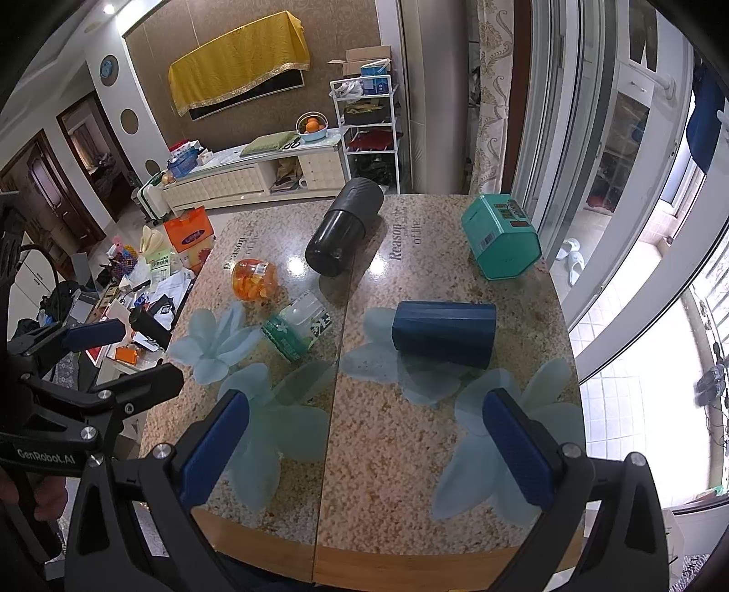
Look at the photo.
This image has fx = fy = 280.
Tell me how far it is between the black flask at x=339, y=236 and pixel x=396, y=472. (Unit: metres) Roughly is fine. Answer in a sentence.
Measured point to point, the black flask at x=339, y=236 and pixel x=396, y=472 are 0.33 meters apart.
Compare the black flask at x=339, y=236 with the speckled stone bench at x=387, y=432: which one is closer to the camera? Answer in a sentence.
Between the black flask at x=339, y=236 and the speckled stone bench at x=387, y=432, the one more in the foreground is the speckled stone bench.
How far back from the lens is the dark blue cup at x=444, y=333, in metres? Roughly is fine. Answer in a sentence.
In camera coordinates, the dark blue cup at x=444, y=333 has a depth of 0.30 meters.
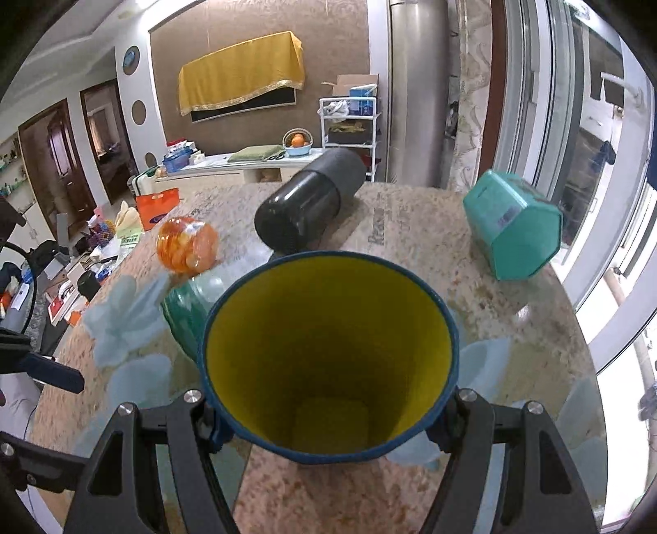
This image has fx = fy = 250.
Tell me how far it is between the teal box at x=513, y=230 and pixel x=377, y=238. (Unit: metres) Roughly is fine. Answer in a sentence.
Measured point to point, the teal box at x=513, y=230 and pixel x=377, y=238 are 0.16 meters apart.
Compare pixel x=119, y=245 with the cup at x=329, y=353: which one is closer to the camera? Answer in a sentence.
Between pixel x=119, y=245 and the cup at x=329, y=353, the one more in the foreground is the cup at x=329, y=353.
How far back from the lens is the teal box at x=513, y=230, in metres? Roughly is fine. Answer in a sentence.
In camera coordinates, the teal box at x=513, y=230 has a depth of 0.19 meters.
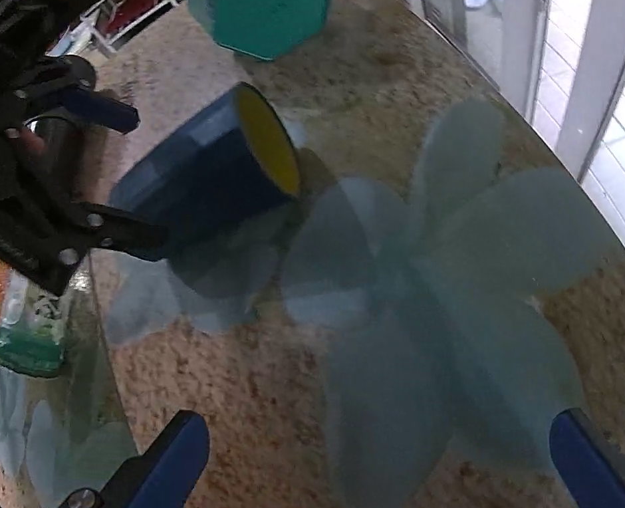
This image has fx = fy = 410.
Tell me how far it is between pixel x=553, y=398 and the cup at x=205, y=181. (Unit: metres) Roughly is fine. Answer in a sentence.
Measured point to point, pixel x=553, y=398 and the cup at x=205, y=181 are 0.21 meters apart.
Compare pixel x=116, y=411 with pixel x=618, y=304: which one is closer to the camera? Answer in a sentence.
Between pixel x=116, y=411 and pixel x=618, y=304, the one more in the foreground is pixel x=618, y=304.
How far back from the lens is pixel x=479, y=413, in metres? Roughly is fine. Answer in a sentence.
In camera coordinates, pixel x=479, y=413 has a depth of 0.18 meters.
